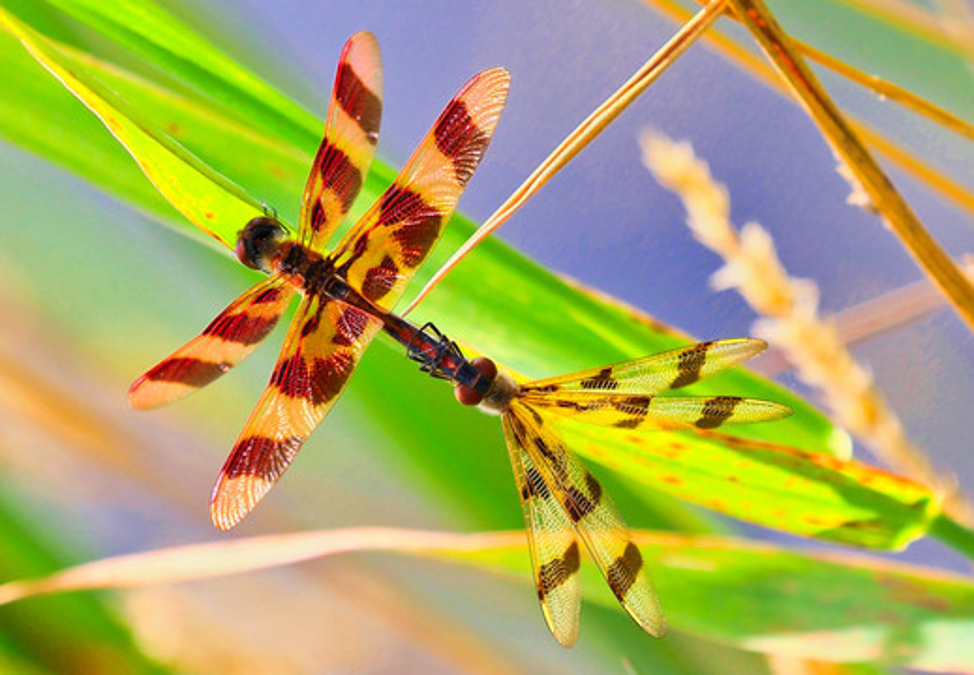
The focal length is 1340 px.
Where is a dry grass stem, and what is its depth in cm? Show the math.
Location: (787, 312)
Endpoints: (648, 132), (956, 514)
Span in the image = sqrt((956 - 648)**2 + (514 - 132)**2) = 491 px
Actual span ~ 6.6 cm
Distance = focal length * actual span / span in the image = 1340 * 6.6 / 491 = 18.0 cm
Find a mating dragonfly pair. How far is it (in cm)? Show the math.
Location: (366, 314)
Endpoints: (259, 218), (659, 612)
Span in the image = sqrt((659 - 259)**2 + (612 - 218)**2) = 561 px
Actual span ~ 6.8 cm
Distance = focal length * actual span / span in the image = 1340 * 6.8 / 561 = 16.2 cm
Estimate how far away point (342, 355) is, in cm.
16.1
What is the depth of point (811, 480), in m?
0.17
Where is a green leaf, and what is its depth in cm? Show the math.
Location: (770, 482)
Endpoints: (563, 434), (931, 520)
Span in the image = sqrt((931 - 563)**2 + (520 - 434)**2) = 378 px
Actual span ~ 4.9 cm
Distance = focal length * actual span / span in the image = 1340 * 4.9 / 378 = 17.4 cm
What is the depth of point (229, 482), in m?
0.15
